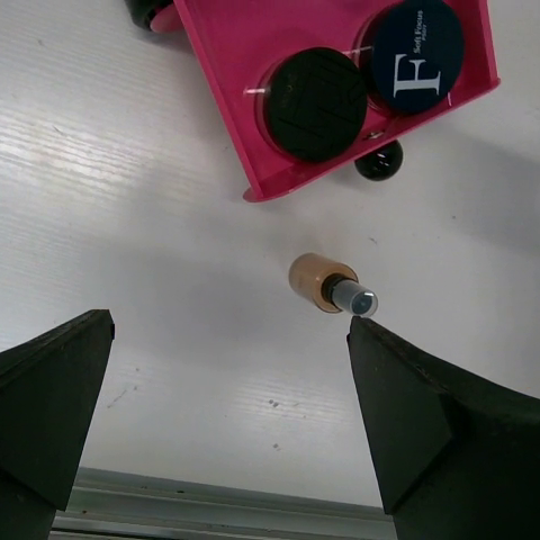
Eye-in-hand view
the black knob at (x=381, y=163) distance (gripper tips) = 17.5 centimeters.
